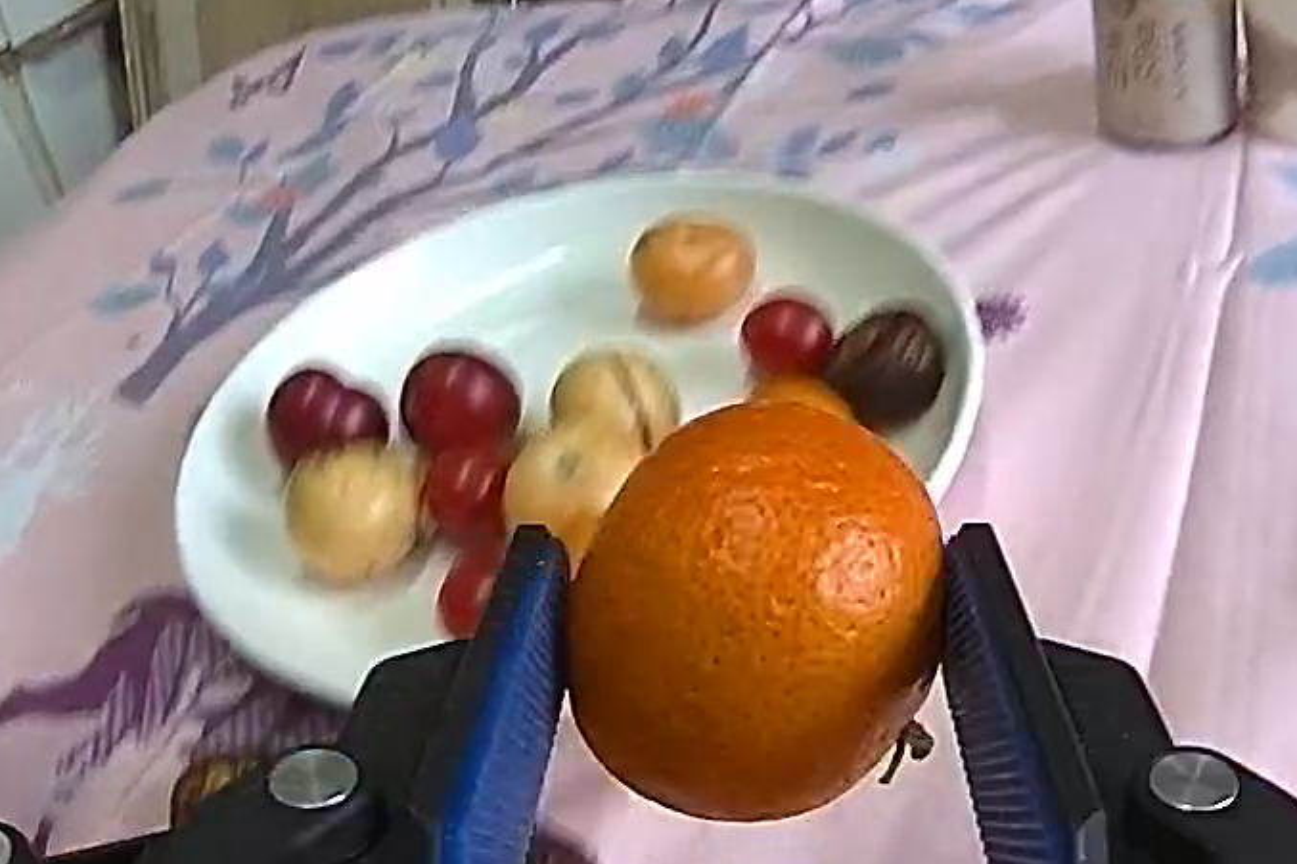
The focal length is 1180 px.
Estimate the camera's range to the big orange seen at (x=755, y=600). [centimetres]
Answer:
10.0 centimeters
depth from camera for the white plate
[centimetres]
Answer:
45.2 centimeters
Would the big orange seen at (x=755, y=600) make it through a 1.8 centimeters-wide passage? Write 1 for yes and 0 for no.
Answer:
0
